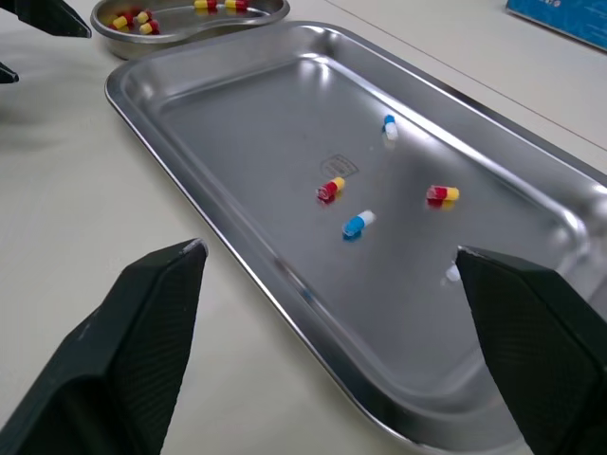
the spot at (312, 349) camera depth	5.4 inches.
spatial distance the spot at (127, 191) to the spot at (226, 33)	7.3 inches.
the spot at (394, 175) distance from viewpoint	9.6 inches.
the spot at (432, 45) z-depth	14.5 inches.
camera-to-spot at (440, 140) distance	10.7 inches.
depth of the spot at (226, 33)	12.5 inches.
sensor-to-spot at (542, 283) distance	2.8 inches.
the spot at (127, 191) depth value	8.4 inches.
